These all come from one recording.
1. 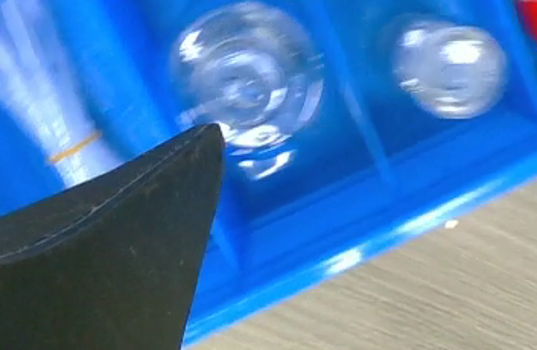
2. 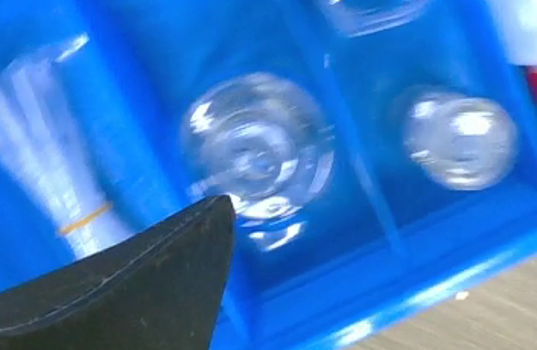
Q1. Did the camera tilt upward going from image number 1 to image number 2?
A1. yes

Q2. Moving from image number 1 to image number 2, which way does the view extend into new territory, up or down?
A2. up

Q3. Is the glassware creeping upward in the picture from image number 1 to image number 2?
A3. no

